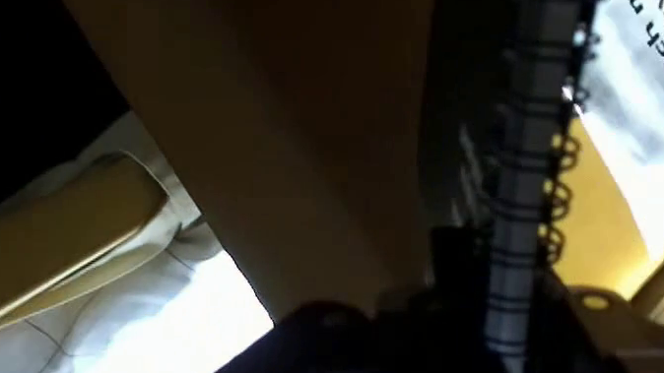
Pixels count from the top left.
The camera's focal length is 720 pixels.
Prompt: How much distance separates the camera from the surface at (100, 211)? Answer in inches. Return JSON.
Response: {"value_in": 23.3}

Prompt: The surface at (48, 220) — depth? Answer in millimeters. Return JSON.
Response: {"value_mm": 568}

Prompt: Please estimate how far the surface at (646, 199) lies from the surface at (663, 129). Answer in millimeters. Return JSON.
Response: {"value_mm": 56}

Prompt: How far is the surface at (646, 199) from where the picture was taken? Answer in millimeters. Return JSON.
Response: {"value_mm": 571}

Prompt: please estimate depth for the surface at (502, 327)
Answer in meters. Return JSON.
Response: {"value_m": 0.133}

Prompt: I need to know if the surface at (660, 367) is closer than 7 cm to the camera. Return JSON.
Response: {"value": false}

